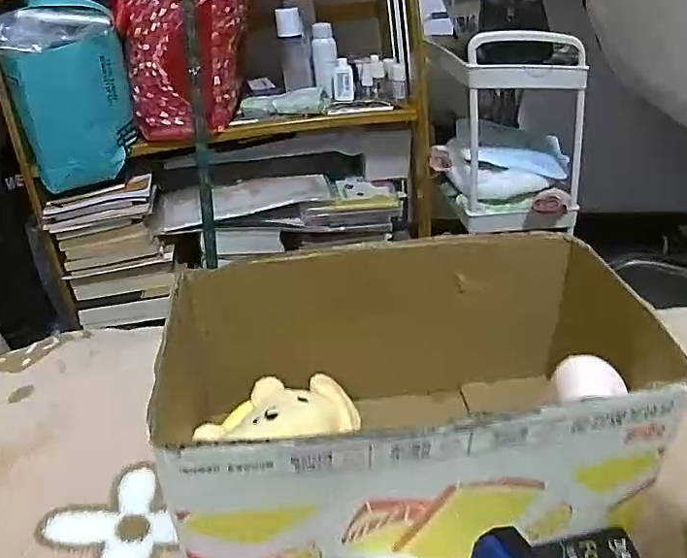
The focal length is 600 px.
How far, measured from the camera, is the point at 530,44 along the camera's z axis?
31.74 inches

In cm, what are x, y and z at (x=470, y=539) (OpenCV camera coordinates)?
(6.5, 12.1, 26.4)

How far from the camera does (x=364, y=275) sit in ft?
1.149

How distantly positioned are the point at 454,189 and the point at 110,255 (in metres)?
0.602

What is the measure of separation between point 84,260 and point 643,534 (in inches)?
37.82

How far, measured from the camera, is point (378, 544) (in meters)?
0.255

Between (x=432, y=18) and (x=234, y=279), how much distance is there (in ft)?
2.950

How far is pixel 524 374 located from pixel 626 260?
37.56 inches

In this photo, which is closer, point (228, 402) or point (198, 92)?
point (228, 402)

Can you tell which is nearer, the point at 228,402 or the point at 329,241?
the point at 228,402

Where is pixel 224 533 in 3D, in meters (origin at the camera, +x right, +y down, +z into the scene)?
(-0.049, 0.109, 0.237)

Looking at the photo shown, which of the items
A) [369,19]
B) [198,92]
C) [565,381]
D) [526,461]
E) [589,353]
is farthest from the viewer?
[369,19]

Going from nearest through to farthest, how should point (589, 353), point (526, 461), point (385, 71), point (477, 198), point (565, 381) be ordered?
point (526, 461), point (565, 381), point (589, 353), point (477, 198), point (385, 71)

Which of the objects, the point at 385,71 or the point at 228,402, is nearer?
the point at 228,402

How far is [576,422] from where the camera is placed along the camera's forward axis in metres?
0.232

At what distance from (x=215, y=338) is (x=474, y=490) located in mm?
181

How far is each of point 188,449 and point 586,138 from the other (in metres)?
1.368

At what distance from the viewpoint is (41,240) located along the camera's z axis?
3.213ft

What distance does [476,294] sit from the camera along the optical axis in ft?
1.211

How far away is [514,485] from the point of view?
0.813ft

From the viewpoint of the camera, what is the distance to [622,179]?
1.399 m

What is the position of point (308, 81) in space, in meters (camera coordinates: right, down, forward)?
(-0.052, -0.352, 1.028)

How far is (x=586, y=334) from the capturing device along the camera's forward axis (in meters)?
0.352
